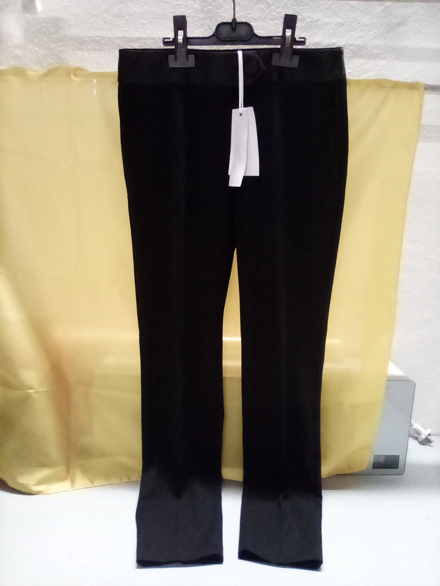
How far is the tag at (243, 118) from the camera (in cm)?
75.4
